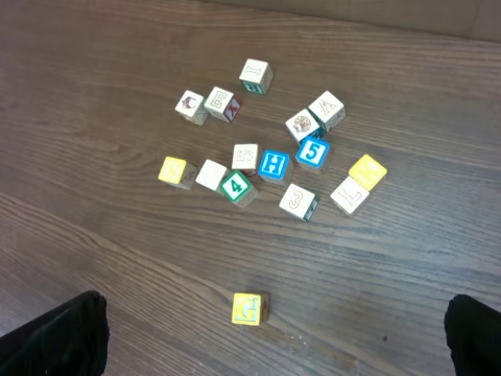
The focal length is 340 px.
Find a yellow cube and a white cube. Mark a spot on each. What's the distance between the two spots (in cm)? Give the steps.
Yellow cube: pixel (366, 171), depth ≈ 35.6 cm
White cube: pixel (327, 109), depth ≈ 38.8 cm
Difference in the image plane ≈ 8.2 cm
Depth difference = 38.8 - 35.6 = 3.2 cm
Total distance = √(difference in the image plane² + depth difference²) = √(8.2² + 3.2²) = 8.8 cm
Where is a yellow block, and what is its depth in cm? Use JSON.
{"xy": [174, 165], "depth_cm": 41.5}
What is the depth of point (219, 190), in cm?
40.2
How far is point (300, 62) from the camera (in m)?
0.45
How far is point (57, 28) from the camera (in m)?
0.59
